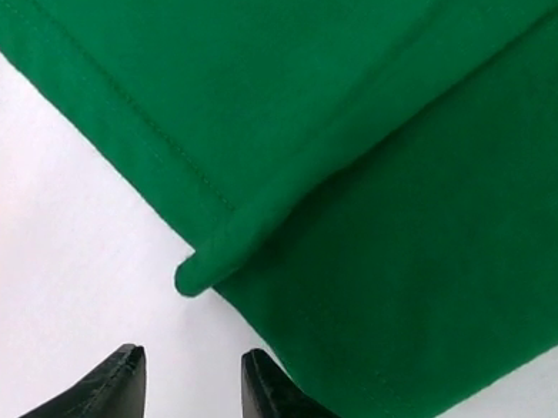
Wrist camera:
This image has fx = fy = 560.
Q1. If this photo were mirrored left to right, would the part of the green cloth at pixel [396, 140] end up on the left half? Answer in JSON.
A1. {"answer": "yes"}

Q2. Facing the same way as the lens, would the green cloth at pixel [396, 140] be off to your right or left? Answer in JSON.
A2. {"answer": "right"}

